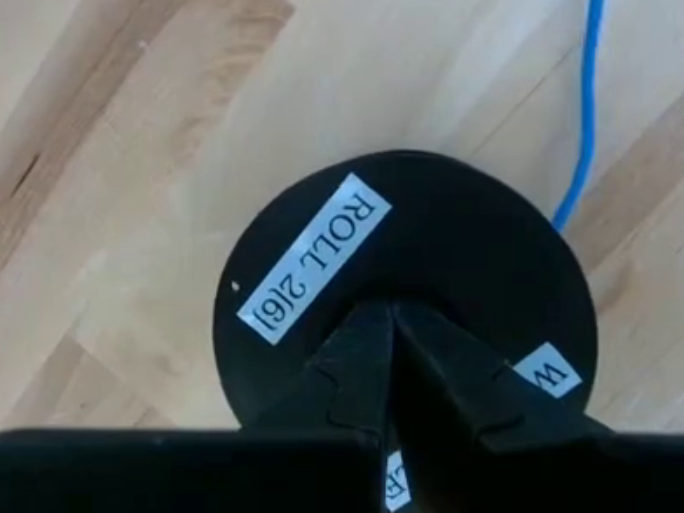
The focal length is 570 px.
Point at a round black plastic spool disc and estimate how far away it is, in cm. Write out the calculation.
Location: (465, 250)
Edges: (216, 291), (582, 276)
Span in the image = √((582 - 216)² + (291 - 276)²) = 366 px
Actual span ≈ 7.2 cm
Depth = focal length × actual span / span in the image = 570 × 7.2 / 366 = 11.2 cm
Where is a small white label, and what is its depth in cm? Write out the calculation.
Location: (341, 227)
Edges: (255, 331), (371, 189)
Span in the image = √((371 - 255)² + (331 - 189)²) = 183 px
Actual span ≈ 3.7 cm
Depth = focal length × actual span / span in the image = 570 × 3.7 / 183 = 11.5 cm
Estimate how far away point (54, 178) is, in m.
0.135
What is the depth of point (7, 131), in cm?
13.5
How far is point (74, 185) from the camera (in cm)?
13.4
